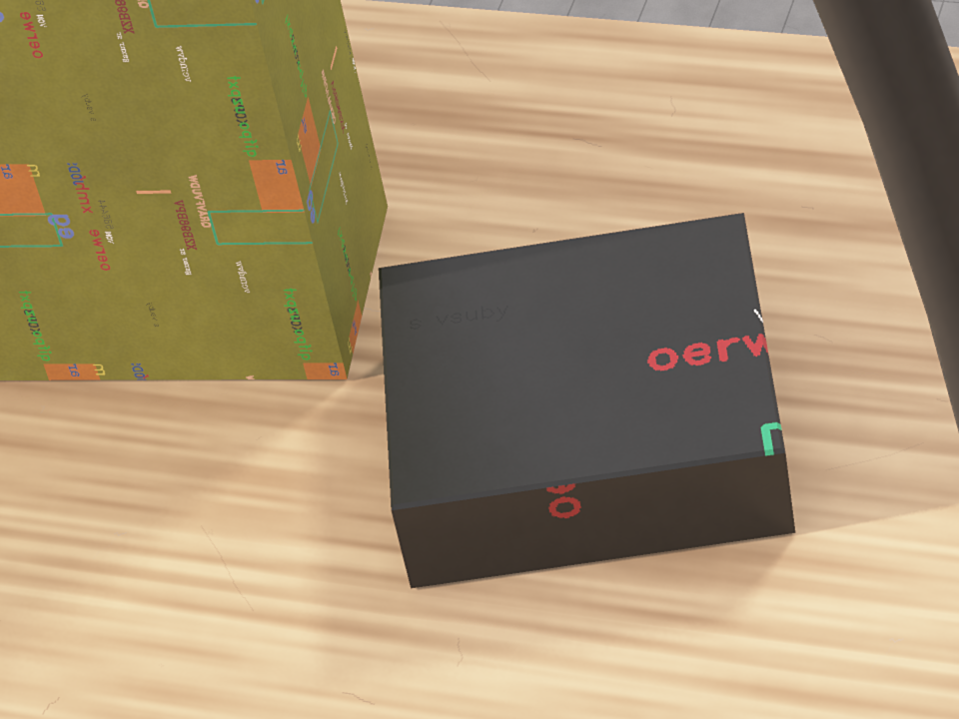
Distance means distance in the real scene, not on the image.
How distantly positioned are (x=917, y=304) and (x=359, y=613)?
0.14 meters

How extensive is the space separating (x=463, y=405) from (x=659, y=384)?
4.1cm

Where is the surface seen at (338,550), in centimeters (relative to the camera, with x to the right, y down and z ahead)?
(-3.0, 4.1, 69.8)

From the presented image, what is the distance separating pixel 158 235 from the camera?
70.9 cm

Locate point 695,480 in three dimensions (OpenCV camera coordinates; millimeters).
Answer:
(44, 25, 668)

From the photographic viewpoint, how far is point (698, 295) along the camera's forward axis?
0.70 meters

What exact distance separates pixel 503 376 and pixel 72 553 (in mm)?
102

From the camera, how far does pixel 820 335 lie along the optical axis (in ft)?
2.37

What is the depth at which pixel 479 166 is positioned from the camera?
779 millimetres

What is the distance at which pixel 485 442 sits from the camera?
26.68 inches

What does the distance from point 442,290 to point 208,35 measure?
0.08m

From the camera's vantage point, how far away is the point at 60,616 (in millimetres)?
697

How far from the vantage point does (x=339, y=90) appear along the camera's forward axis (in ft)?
2.39

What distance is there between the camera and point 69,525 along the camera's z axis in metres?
0.71

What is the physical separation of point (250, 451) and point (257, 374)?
22 mm

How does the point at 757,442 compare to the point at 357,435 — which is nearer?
the point at 757,442

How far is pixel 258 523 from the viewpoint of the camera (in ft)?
2.32

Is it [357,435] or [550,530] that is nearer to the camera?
[550,530]

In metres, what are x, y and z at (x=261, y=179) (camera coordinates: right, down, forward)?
(-0.046, -0.038, 0.693)

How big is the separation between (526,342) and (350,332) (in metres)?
0.06
